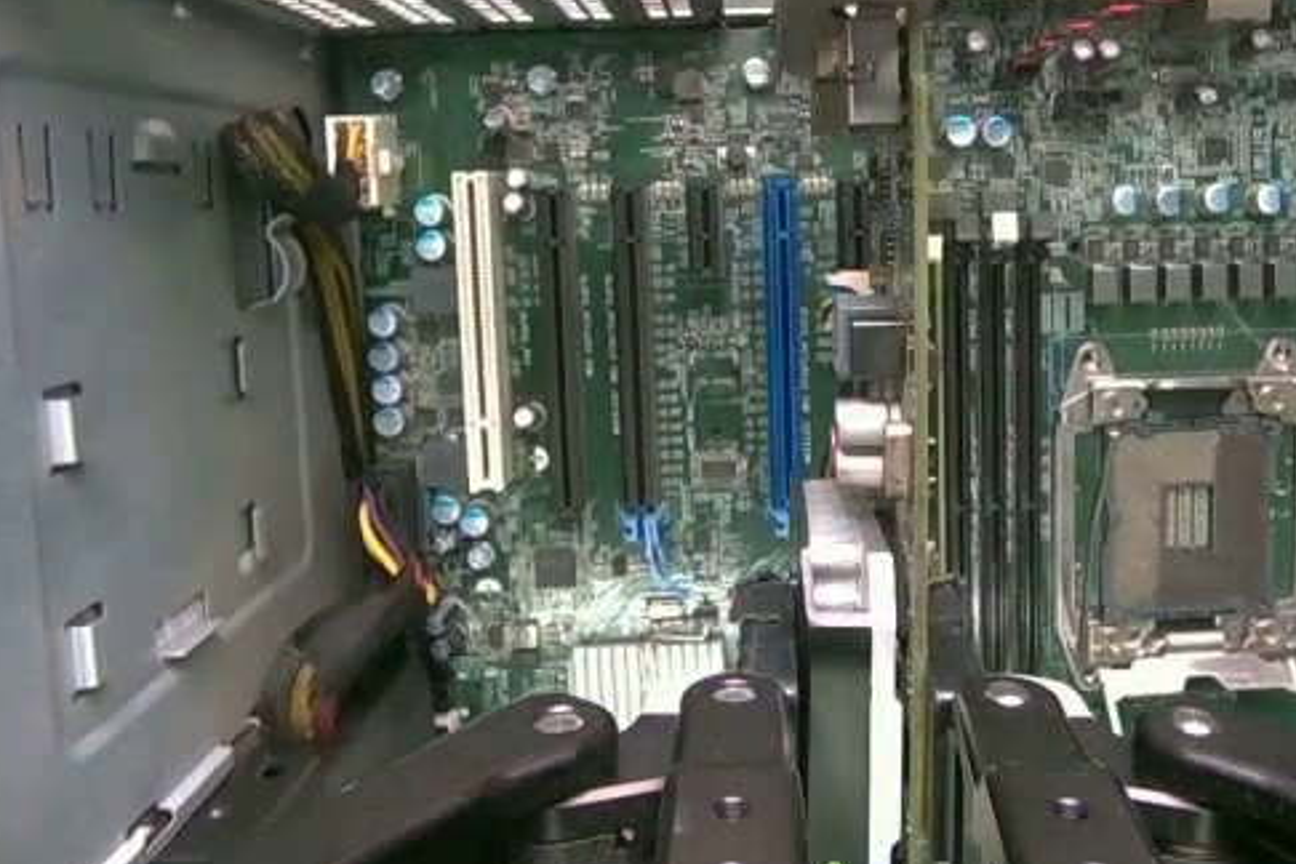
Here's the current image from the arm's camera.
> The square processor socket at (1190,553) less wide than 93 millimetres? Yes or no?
Yes.
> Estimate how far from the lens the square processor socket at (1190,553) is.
304 millimetres.
